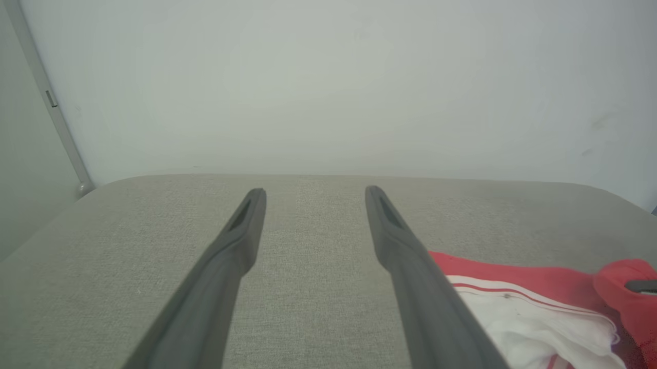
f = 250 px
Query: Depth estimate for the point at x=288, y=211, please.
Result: 377 millimetres
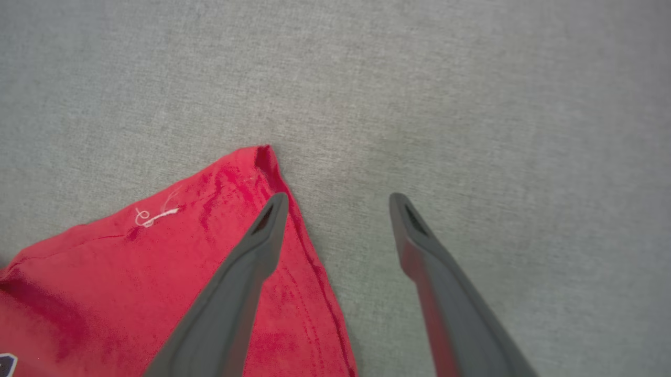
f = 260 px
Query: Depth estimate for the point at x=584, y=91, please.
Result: 149 millimetres
